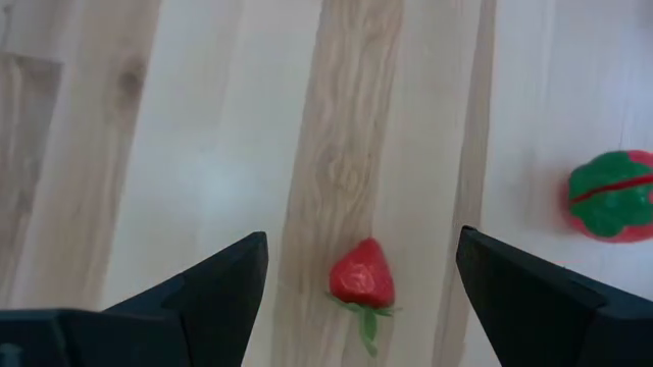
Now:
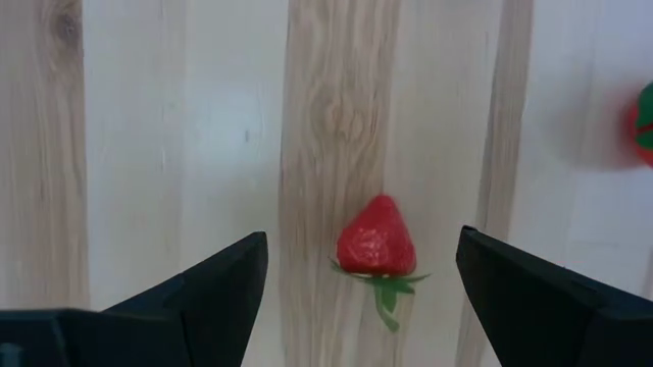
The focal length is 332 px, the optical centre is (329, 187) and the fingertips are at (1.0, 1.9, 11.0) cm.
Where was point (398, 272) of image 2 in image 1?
[380, 302]
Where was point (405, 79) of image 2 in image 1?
[393, 147]
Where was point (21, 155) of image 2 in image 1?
[69, 176]
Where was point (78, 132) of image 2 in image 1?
[121, 163]
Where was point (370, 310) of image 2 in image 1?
[353, 338]
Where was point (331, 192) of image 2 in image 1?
[327, 233]
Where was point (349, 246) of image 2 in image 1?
[340, 276]
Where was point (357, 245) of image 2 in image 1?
[347, 275]
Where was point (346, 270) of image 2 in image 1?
[336, 297]
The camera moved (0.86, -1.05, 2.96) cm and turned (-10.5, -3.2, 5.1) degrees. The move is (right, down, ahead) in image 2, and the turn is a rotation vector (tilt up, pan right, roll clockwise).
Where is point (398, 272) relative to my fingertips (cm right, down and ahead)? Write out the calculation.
Same point in image 1: (380, 302)
Lens distortion: small
Corrected for the turn = (380, 302) rotated by (10.5, 3.2, -5.1) degrees = (404, 233)
Parallax in y = 233 - 272 = -39 px
Pixels from centre = 233 - 187 = 46 px
Depth = (focal length * move down - pixels from centre * move ahead) / parallax = (332 * (-1.05) - 46 * 2.96) / (-39) = (-348.6 - 136.16) / (-39) = -484.76 / (-39) = 12.4 cm
Right of the camera = (x - centre x) * depth / focal length = (398 - 329) * 12.4 / 332 = 2.6 cm
Down from the camera = (y - centre y) * depth / focal length = (272 - 187) * 12.4 / 332 = 3.2 cm
Offset = (right, down, depth) - fingertips = (2.6, 3.2, 12.4) - (1.0, 1.9, 11.0) = (1.6, 1.3, 1.4) cm
Between the fingers? maybe
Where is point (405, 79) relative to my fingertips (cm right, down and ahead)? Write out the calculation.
Same point in image 1: (393, 147)
Lens distortion: small
Corrected for the turn = (393, 147) rotated by (10.5, 3.2, -5.1) degrees = (409, 75)
Parallax in x = 409 - 405 = 4 px, too small to triangulate
Depth ≈ 14.0 cm
Right of the camera = (x - centre x) * depth / focal length = (405 - 329) * 14.0 / 332 = 3.2 cm
Down from the camera = (y - centre y) * depth / focal length = (79 - 187) * 14.0 / 332 = -4.6 cm
Offset = (right, down, depth) - fingertips = (3.2, -4.6, 14.0) - (1.0, 1.9, 11.0) = (2.2, -6.5, 3.0) cm
Between the fingers? no
